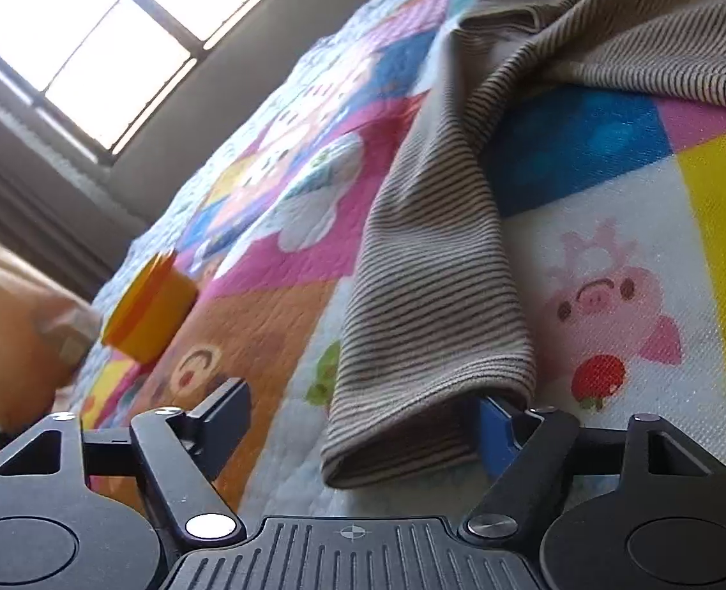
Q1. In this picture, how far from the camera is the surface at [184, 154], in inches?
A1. 78.0 in

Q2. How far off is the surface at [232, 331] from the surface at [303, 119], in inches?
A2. 15.9 in

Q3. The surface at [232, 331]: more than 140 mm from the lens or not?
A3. yes

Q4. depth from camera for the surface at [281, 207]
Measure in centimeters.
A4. 36.5 cm

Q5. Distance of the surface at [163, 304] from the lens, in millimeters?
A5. 352 mm

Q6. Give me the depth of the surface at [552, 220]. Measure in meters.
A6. 0.198 m

